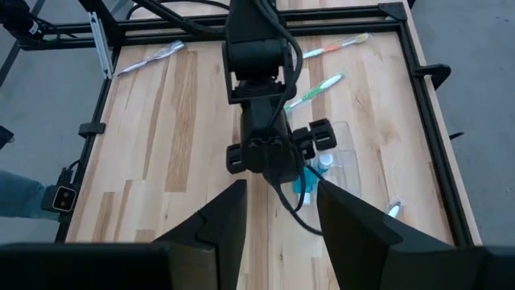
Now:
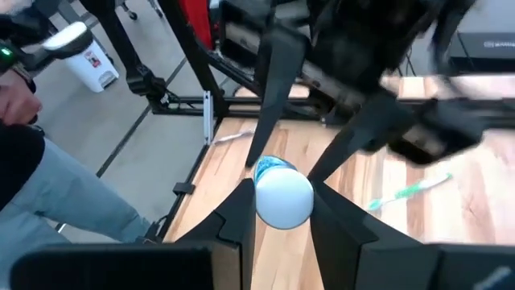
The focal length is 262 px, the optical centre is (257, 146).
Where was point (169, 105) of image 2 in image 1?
[43, 36]
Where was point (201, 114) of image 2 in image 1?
[90, 45]
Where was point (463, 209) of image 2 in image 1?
[352, 100]
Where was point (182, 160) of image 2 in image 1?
[82, 113]
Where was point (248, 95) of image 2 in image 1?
[145, 17]
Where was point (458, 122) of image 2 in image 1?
moved
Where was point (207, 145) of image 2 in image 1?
[108, 79]
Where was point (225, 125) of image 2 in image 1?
[125, 54]
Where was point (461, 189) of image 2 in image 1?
[351, 85]
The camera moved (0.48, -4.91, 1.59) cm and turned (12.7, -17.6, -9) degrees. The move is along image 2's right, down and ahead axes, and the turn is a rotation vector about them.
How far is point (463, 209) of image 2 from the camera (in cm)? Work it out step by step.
In image 1: (352, 100)
Lens distortion: small
Without the rotation = (352, 100) rotated by (-12.7, 17.6, 9) degrees = (459, 181)
Disparity in y = 181 - 209 = -28 px
Pixels from centre = 181 - 146 = 35 px
Depth = (focal length · move down - pixels from centre · move ahead) / disparity = (262 · (-4.91) - 35 · 1.59) / (-28) = (-1286.42 - 55.65) / (-28) = -1342.07 / (-28) = 47.9 cm
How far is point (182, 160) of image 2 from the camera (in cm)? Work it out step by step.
In image 1: (82, 113)
Lens distortion: small
Without the rotation = (82, 113) rotated by (-12.7, 17.6, 9) degrees = (184, 155)
Disparity in y = 155 - 160 = -5 px, too small to triangulate
Estimated depth ≈ 199.7 cm
